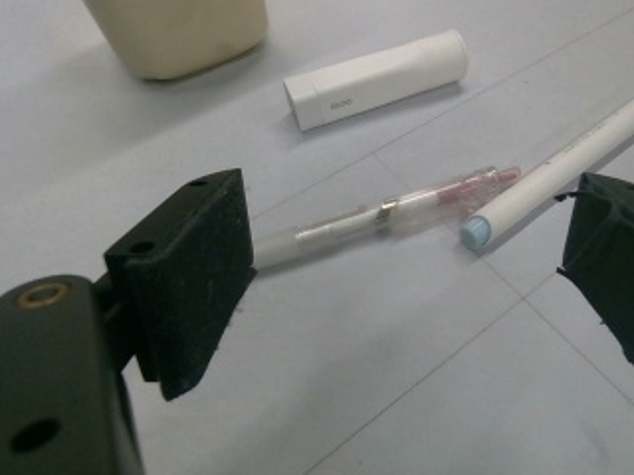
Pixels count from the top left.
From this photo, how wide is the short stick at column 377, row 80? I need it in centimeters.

2.4

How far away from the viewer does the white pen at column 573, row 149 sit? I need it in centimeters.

18.1

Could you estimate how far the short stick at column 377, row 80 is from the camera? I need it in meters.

0.199

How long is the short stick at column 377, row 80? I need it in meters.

0.088

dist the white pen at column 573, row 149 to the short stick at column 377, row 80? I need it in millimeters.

92

